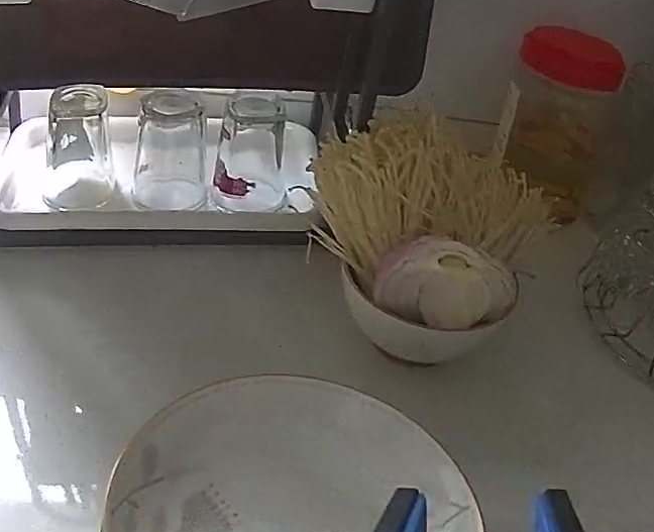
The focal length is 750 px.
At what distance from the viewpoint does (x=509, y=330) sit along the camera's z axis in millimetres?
562

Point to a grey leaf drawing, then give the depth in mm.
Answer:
[208,513], 388 mm

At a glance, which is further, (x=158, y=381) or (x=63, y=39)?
(x=63, y=39)

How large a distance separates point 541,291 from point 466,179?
0.150 m

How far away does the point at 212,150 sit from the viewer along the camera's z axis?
2.016 feet

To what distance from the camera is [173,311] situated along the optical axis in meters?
0.528

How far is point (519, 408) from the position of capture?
0.501 meters

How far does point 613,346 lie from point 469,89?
283mm

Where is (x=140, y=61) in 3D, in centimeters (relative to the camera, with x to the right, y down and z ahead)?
(-14.4, -15.4, 55.0)

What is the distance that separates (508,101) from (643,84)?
0.124 meters

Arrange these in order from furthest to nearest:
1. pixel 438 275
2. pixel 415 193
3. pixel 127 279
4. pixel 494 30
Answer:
1. pixel 494 30
2. pixel 127 279
3. pixel 415 193
4. pixel 438 275

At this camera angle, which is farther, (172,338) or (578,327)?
(578,327)

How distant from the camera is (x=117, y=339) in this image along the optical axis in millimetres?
499

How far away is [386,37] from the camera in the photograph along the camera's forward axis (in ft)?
1.645

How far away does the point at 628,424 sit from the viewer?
504mm

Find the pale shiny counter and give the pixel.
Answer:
(99,343)

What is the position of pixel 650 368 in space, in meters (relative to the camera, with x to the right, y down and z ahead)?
(0.247, 0.078, 0.544)

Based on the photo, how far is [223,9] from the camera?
495mm

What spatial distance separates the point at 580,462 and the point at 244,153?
13.86 inches
